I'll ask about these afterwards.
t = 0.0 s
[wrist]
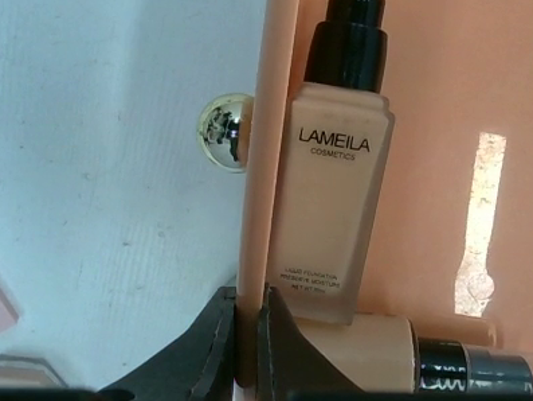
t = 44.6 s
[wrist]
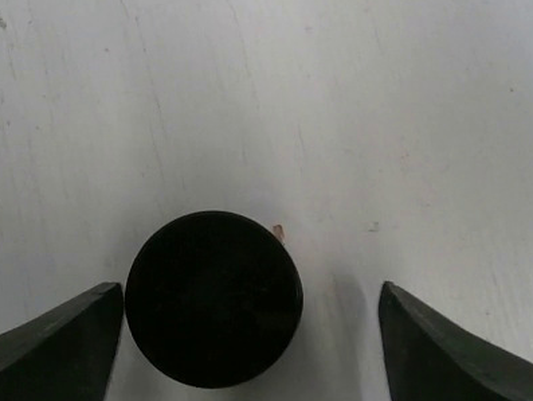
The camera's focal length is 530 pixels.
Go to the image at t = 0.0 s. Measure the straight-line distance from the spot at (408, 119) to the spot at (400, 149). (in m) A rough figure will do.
0.01
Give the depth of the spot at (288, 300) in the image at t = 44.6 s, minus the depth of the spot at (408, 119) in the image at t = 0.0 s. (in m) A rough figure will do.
-0.04
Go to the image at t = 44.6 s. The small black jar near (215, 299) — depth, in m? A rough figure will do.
0.13
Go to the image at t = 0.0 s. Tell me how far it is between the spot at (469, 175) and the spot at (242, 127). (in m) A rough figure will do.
0.08
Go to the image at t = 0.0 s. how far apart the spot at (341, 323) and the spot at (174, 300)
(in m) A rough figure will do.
0.21
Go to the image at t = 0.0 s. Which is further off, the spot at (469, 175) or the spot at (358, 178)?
spot at (469, 175)
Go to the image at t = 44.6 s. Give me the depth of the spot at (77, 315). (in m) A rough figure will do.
0.12
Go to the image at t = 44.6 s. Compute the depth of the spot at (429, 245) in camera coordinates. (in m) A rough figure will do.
0.16
